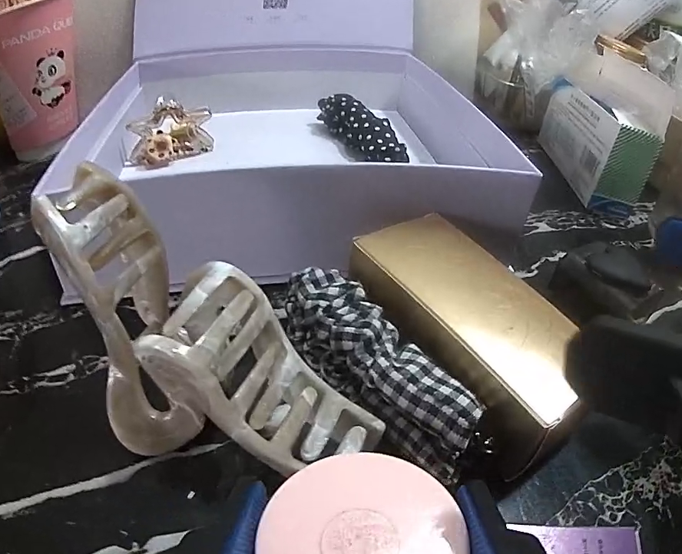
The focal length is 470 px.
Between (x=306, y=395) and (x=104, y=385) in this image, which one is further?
(x=104, y=385)

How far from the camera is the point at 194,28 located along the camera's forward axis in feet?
1.079

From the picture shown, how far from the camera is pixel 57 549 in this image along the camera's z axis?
0.113 meters

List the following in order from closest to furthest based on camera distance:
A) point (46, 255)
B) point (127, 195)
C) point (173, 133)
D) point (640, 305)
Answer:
point (127, 195)
point (640, 305)
point (46, 255)
point (173, 133)

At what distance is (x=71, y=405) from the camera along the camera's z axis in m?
0.157

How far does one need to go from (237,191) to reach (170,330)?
85 mm

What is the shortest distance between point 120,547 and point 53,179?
0.515 feet

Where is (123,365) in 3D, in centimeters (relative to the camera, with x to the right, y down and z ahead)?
(-6.8, 2.5, 13.3)

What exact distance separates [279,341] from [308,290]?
35 millimetres

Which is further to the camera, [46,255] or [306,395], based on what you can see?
[46,255]

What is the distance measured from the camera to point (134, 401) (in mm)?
139

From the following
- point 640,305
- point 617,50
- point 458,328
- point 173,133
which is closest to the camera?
point 458,328

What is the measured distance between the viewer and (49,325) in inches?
7.39

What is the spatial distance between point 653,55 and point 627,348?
1.350 feet

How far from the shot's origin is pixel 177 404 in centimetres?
13.3

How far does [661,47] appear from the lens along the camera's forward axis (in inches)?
12.35

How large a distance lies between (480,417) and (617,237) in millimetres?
228

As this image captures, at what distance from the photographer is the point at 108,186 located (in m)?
0.120

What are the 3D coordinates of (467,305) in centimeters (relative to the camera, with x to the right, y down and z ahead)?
(4.3, 0.9, 15.7)

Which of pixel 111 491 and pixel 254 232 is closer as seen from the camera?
pixel 111 491

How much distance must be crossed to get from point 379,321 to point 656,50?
38.8cm

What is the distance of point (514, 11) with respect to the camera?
32.1 cm

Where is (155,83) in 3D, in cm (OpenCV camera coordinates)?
(-14.9, -16.4, 34.2)
